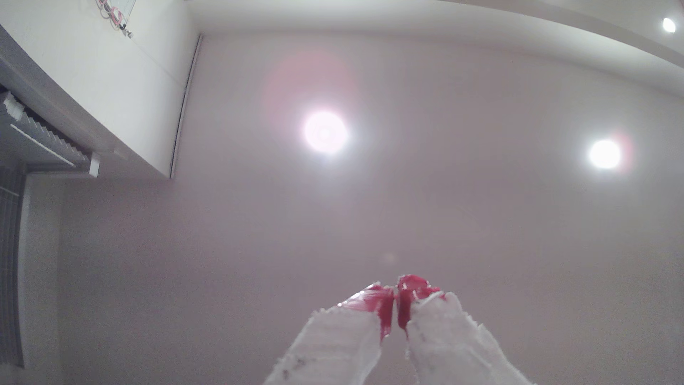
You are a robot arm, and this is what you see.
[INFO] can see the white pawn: No
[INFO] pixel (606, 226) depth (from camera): 182 centimeters
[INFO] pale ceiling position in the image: (407, 203)
